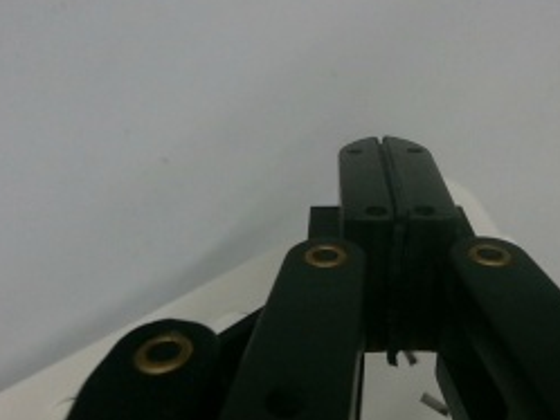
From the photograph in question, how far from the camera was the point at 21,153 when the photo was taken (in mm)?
182

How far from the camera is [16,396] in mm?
128

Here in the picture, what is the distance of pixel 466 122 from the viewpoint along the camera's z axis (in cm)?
16.7

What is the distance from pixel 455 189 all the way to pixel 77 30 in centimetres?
15.3

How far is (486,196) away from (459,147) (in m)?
0.02

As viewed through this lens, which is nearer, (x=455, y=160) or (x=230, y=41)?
(x=455, y=160)

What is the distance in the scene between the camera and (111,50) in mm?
191

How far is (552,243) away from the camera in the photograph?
0.15 metres

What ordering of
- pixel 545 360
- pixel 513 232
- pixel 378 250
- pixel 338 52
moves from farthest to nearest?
pixel 338 52 > pixel 513 232 > pixel 378 250 > pixel 545 360

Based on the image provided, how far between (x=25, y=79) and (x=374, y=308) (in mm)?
165

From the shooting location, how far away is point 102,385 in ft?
0.19

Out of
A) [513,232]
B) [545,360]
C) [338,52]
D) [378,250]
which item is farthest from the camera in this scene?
[338,52]

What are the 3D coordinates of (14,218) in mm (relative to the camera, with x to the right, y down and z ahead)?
(-87, 3, 175)

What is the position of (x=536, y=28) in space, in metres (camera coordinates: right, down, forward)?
(0.098, -0.070, 0.174)

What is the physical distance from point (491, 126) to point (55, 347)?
0.526ft

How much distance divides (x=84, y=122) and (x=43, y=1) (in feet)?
0.19

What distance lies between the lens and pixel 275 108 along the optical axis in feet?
0.58

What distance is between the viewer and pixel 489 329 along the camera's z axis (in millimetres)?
59

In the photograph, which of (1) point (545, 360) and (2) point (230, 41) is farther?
(2) point (230, 41)

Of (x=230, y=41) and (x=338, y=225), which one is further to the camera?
(x=230, y=41)

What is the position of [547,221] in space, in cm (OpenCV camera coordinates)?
(9.0, 0.4, 15.4)

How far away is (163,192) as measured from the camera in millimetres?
172

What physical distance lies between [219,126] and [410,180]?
99mm
